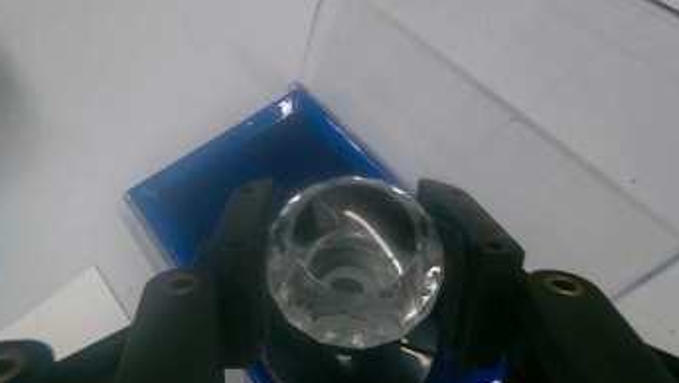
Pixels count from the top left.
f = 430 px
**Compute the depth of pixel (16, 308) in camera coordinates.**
Pixel (16, 308) sits about 14.9 centimetres away.

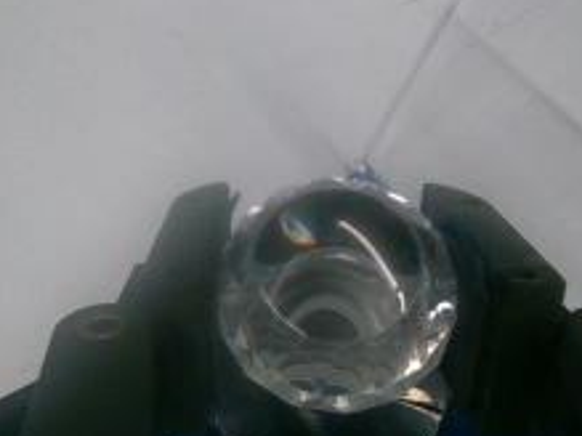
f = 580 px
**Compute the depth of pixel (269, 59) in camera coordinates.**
Pixel (269, 59) sits about 20.1 centimetres away.

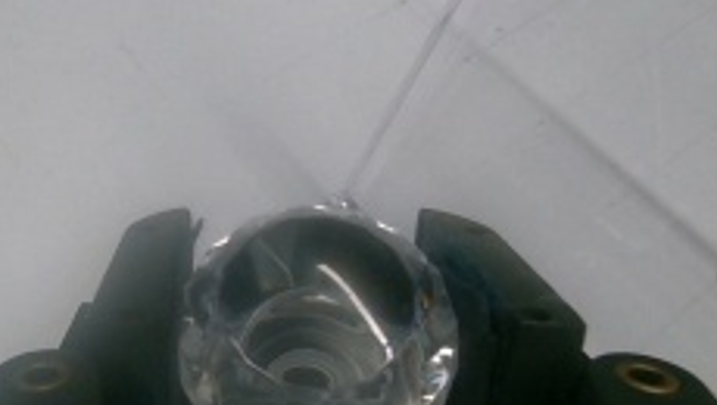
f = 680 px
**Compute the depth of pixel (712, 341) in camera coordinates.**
Pixel (712, 341) sits about 17.4 centimetres away.

